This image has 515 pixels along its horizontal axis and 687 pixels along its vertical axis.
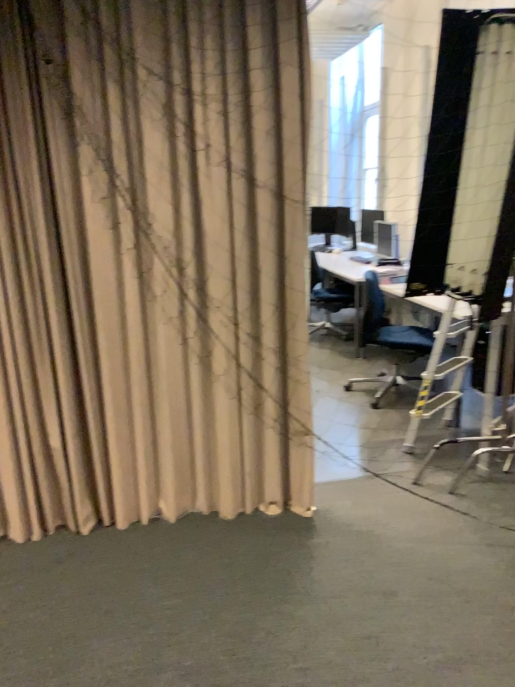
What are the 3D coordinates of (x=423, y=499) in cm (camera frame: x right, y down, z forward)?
(83, 81, 282)

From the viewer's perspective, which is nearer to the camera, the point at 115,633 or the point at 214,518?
the point at 115,633

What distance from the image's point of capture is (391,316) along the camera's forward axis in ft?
14.3

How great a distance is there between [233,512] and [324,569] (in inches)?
22.8

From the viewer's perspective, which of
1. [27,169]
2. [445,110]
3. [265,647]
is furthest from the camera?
[445,110]

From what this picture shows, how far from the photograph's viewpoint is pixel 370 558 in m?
2.39

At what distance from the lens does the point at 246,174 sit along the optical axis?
2445 millimetres

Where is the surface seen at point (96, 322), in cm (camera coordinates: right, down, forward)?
(-69, -6, 248)

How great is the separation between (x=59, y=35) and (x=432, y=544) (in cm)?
257

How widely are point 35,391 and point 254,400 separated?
99 centimetres

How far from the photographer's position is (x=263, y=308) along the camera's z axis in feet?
8.50

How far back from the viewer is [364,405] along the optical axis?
13.2 feet

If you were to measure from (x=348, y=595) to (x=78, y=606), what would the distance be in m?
1.03

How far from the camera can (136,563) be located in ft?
7.91

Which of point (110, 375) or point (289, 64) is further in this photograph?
point (110, 375)

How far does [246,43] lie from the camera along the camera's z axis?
2320 mm

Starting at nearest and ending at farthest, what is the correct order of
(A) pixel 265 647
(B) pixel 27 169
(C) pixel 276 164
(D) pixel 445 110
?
1. (A) pixel 265 647
2. (B) pixel 27 169
3. (C) pixel 276 164
4. (D) pixel 445 110

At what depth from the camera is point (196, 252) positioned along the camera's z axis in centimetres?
242

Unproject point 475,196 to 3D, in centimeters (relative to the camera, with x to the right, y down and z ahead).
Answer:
(102, -65, 266)

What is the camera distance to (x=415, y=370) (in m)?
4.24

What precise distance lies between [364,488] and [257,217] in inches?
58.5

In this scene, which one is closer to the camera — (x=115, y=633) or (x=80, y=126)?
(x=115, y=633)

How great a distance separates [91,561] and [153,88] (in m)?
1.98
